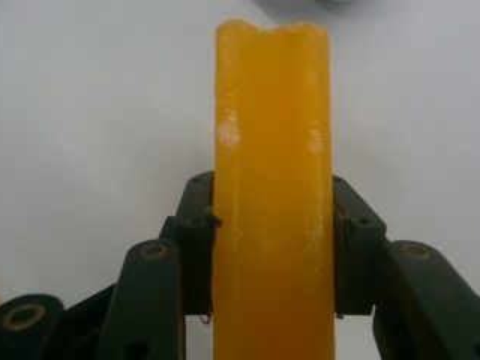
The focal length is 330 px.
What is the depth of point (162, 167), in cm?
20.2
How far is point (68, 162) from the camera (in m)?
0.200
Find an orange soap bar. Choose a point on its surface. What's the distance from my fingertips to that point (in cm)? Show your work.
Where the fingertips would meet: pixel (262, 198), depth: about 11.2 cm
Orange soap bar: pixel (273, 258), depth: about 8.0 cm
Ahead = object depth - fingertip depth = 8.0 - 11.2 = -3.2 cm
Right of the fingertips: about 0.0 cm
Down from the fingertips: about 1.3 cm
Total distance = sqrt(ahead^2 + right^2 + down^2) = sqrt((-3.2)^2 + 0.0^2 + 1.3^2) = 3.5 cm
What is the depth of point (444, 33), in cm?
22.8
